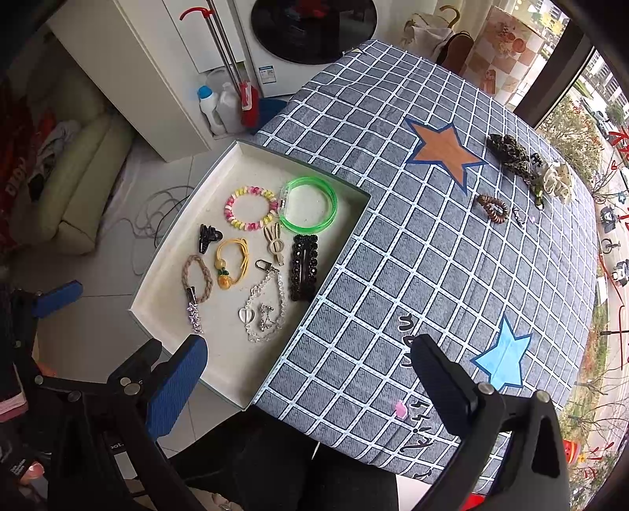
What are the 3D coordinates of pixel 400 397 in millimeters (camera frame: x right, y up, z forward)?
(114, -160, 253)

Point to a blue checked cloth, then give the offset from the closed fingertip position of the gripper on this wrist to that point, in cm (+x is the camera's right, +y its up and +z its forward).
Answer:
[393,236], offset (10.8, 7.7, 16.4)

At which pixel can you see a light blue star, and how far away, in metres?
(503, 354), 0.249 metres

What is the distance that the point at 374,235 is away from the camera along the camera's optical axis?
295mm

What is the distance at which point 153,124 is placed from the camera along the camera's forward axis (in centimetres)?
73.5

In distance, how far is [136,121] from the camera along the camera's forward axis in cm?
67.8

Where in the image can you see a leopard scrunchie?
(511, 153)

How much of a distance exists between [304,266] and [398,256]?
0.384ft

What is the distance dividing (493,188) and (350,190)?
258mm

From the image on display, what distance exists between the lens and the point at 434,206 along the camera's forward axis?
298mm

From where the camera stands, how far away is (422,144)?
31.9 centimetres

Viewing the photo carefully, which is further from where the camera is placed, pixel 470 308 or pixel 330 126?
pixel 330 126

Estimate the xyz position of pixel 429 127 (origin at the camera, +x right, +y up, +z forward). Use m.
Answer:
(0.208, 0.241, 0.325)

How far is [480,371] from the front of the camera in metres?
0.248

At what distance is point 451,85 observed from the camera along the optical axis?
0.352 m

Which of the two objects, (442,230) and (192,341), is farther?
(442,230)

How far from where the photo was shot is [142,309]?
0.942ft

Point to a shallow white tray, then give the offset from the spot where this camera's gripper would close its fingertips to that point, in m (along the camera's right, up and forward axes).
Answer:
(173,271), offset (-0.190, 0.032, 0.173)

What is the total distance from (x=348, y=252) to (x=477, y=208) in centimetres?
21.8

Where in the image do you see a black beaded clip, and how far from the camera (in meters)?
(304, 267), 0.284 meters

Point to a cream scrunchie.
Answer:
[556, 177]

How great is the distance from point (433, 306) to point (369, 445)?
197 mm

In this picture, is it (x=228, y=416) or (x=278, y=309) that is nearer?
(x=278, y=309)
